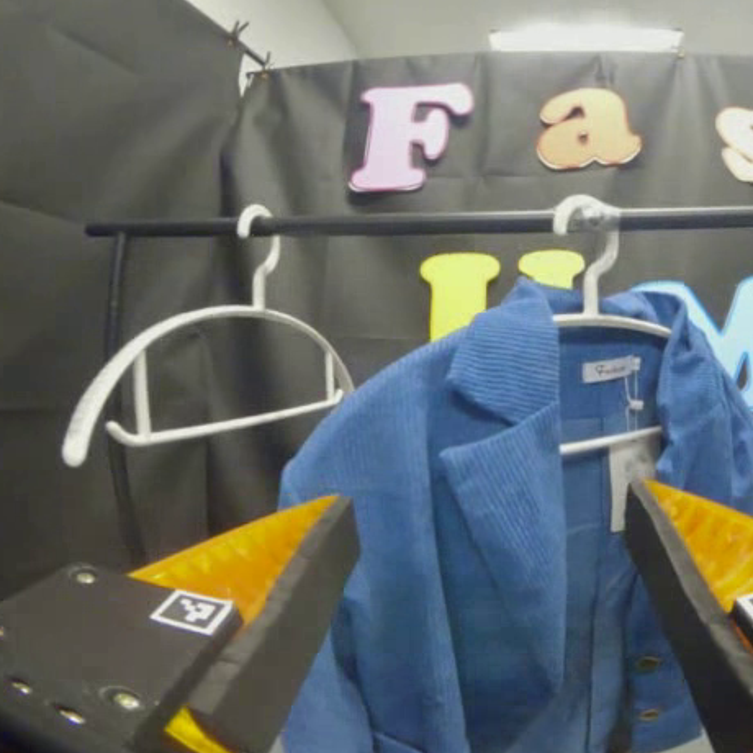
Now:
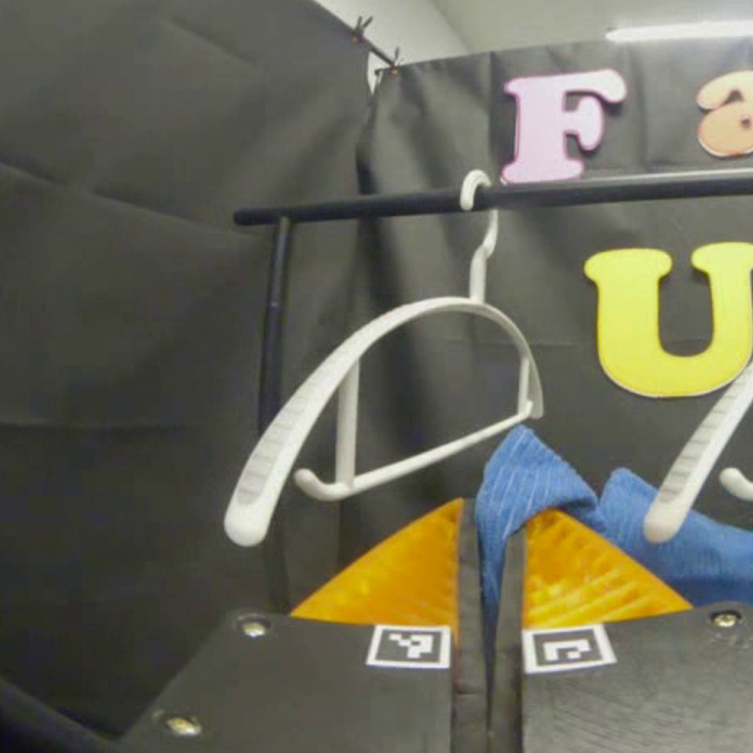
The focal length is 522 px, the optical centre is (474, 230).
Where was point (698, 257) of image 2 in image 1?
[524, 263]
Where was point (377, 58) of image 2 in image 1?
[250, 61]
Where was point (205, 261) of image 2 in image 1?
[80, 257]
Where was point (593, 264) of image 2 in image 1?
[428, 266]
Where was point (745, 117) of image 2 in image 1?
[583, 132]
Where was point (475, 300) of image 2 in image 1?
[258, 307]
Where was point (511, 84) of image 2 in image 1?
[367, 93]
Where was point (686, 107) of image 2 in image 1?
[529, 121]
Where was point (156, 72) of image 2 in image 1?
[43, 81]
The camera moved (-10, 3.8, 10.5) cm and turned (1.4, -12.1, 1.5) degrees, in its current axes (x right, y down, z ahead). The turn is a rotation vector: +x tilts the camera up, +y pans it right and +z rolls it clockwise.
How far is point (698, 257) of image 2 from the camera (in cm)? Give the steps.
In image 1: (524, 263)
Lens distortion: too large to triangulate
Estimated depth ≈ 92.8 cm
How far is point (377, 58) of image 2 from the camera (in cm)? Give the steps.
In image 1: (250, 61)
Lens distortion: too large to triangulate
Estimated depth ≈ 147.0 cm
